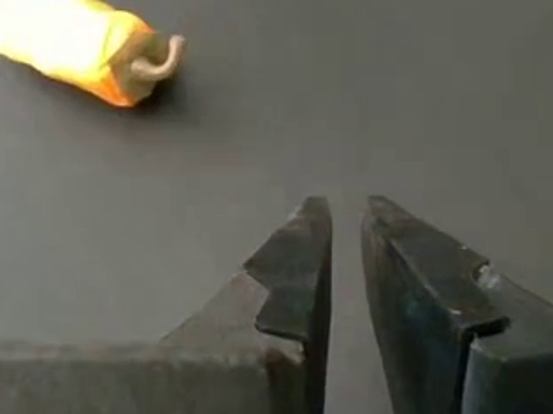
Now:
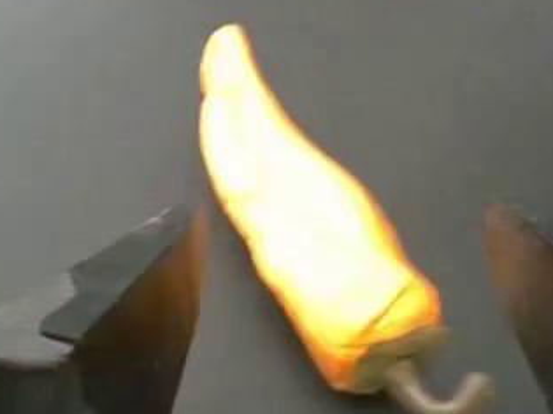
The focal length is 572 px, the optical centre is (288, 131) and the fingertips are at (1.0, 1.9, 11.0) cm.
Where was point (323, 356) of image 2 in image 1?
[95, 85]
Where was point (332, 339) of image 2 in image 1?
[91, 70]
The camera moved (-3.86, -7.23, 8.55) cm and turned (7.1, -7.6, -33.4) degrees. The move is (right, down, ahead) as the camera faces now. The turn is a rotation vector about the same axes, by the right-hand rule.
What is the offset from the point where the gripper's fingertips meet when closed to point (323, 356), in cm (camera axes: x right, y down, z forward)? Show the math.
In image 1: (95, 85)
Lens distortion: small
With the camera's turn undone = (95, 85) rotated by (-7.1, 7.6, 33.4) degrees = (209, 79)
Disparity in y = 79 - 356 = -277 px
Pixels from centre = 79 - 131 = -52 px
Depth = (focal length × move down - pixels from centre × move ahead) / disparity = (572 × (-7.23) - (-52) × 8.55) / (-277) = (-4135.56 - (-444.6)) / (-277) = -3690.96 / (-277) = 13.3 cm
Right of the camera = (x - centre x) × depth / focal length = (323 - 288) × 13.3 / 572 = 0.8 cm
Down from the camera = (y - centre y) × depth / focal length = (356 - 131) × 13.3 / 572 = 5.2 cm
From the fingertips = (right, down, depth) - fingertips = (0.8, 5.2, 13.3) - (1.0, 1.9, 11.0) = (-0.2, 3.3, 2.3) cm
Between the fingers? no
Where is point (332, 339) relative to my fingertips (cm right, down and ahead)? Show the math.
In image 1: (91, 70)
Lens distortion: small
With the camera's turn undone = (91, 70) rotated by (-7.1, 7.6, 33.4) degrees = (214, 65)
Disparity in y = 65 - 339 = -274 px
Pixels from centre = 65 - 131 = -66 px
Depth = (focal length × move down - pixels from centre × move ahead) / disparity = (572 × (-7.23) - (-66) × 8.55) / (-274) = (-4135.56 - (-564.3)) / (-274) = -3571.26 / (-274) = 13.0 cm
Right of the camera = (x - centre x) × depth / focal length = (332 - 288) × 13.0 / 572 = 1.0 cm
Down from the camera = (y - centre y) × depth / focal length = (339 - 131) × 13.0 / 572 = 4.7 cm
From the fingertips = (right, down, depth) - fingertips = (1.0, 4.7, 13.0) - (1.0, 1.9, 11.0) = (0.0, 2.8, 2.0) cm
Between the fingers? no
